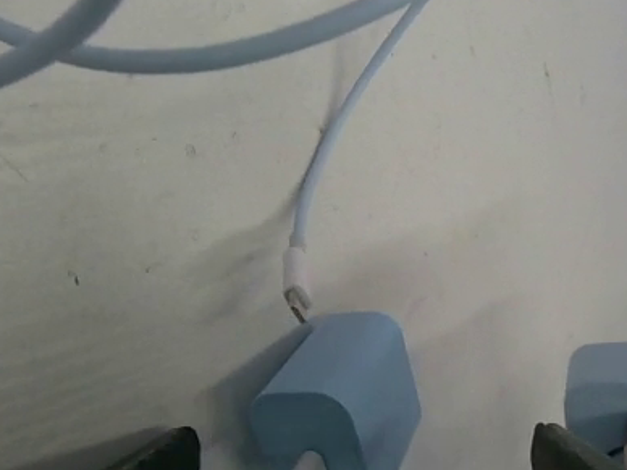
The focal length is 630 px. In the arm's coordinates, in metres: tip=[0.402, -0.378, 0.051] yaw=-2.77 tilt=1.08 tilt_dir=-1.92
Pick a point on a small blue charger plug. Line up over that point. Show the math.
Small blue charger plug: at (338, 419)
Going straight down, the gripper lands at: (359, 432)
Gap right in the picture ~ -0.005 m
Gap up in the picture ~ 0.004 m
Picture right, in the arm's axes = (cos(yaw), sin(yaw)) = (cos(-2.77), sin(-2.77)) = (-0.932, -0.363)
Picture up, in the arm's axes = (-sin(yaw), cos(yaw)) = (0.363, -0.932)
Move = gap right * picture right + gap up * picture up = -0.005 * (-0.932, -0.363) + 0.004 * (0.363, -0.932) = (0.006, -0.002) m
New position = tip + move = (0.402, -0.378) + (0.006, -0.002) = (0.408, -0.380) m
Distance to move = sqrt(0.006**2 + (-0.002)**2) = 0.006 m
Lined up already (within 0.02 m)? 0.006 < 0.02, so yes
